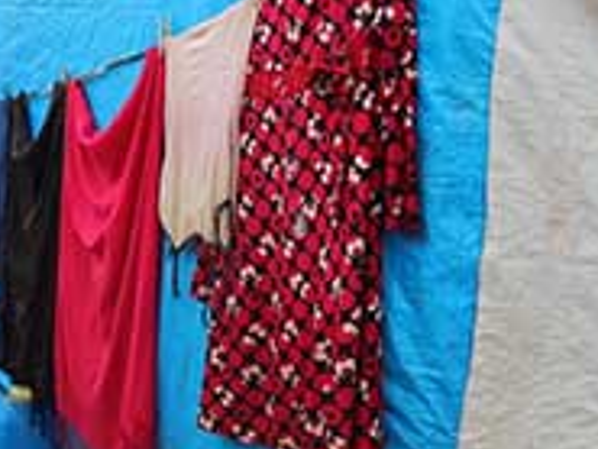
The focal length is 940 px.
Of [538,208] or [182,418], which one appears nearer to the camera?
[538,208]

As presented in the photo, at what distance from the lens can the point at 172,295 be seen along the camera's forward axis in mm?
2670

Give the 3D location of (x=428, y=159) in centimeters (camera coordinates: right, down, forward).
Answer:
(27, -14, 202)

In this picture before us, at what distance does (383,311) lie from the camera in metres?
2.11

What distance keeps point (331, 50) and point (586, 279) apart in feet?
2.47

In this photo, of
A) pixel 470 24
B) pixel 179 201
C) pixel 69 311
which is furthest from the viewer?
pixel 69 311

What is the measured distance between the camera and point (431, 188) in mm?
2023

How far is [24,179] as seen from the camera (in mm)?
3353

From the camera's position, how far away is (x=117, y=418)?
282cm

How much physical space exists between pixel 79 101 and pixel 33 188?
404 millimetres

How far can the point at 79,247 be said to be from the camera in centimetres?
301

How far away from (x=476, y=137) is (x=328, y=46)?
0.38m

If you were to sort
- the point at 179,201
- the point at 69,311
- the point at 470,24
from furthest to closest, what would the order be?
the point at 69,311 > the point at 179,201 > the point at 470,24

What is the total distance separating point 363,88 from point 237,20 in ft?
1.63

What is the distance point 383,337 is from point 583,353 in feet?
1.46

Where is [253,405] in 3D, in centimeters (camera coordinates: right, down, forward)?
(-12, 45, 234)

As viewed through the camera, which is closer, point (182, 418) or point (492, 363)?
point (492, 363)

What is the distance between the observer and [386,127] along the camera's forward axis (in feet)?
6.63

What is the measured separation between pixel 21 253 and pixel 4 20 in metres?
1.05

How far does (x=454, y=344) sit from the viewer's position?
204cm

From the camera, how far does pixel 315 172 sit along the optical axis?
214 centimetres

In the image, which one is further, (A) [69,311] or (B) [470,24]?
(A) [69,311]

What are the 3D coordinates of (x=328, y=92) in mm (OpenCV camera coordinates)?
(59, -297, 2096)
